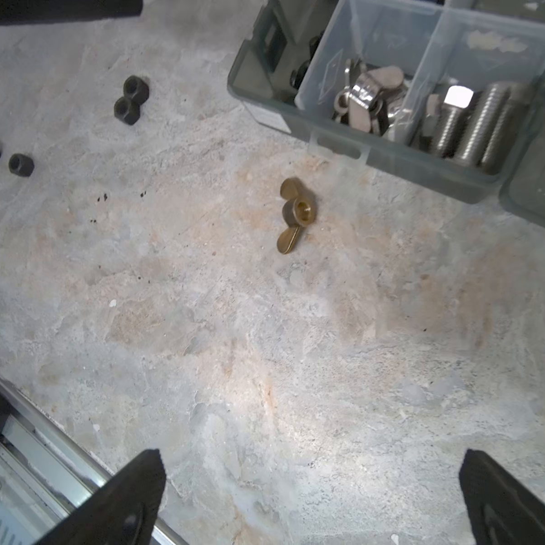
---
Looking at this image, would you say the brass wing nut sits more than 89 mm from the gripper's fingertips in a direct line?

Yes

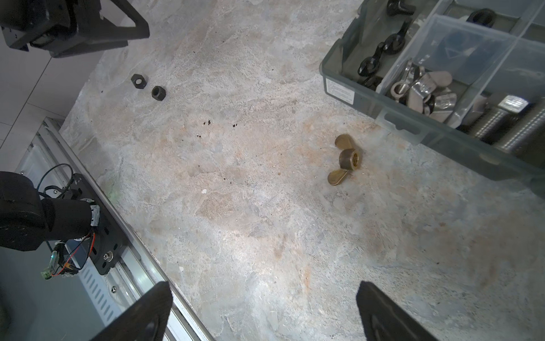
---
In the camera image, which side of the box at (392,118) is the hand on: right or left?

Left

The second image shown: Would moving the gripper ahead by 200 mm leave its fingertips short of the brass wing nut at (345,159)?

No

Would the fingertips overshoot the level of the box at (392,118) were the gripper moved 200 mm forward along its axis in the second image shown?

Yes

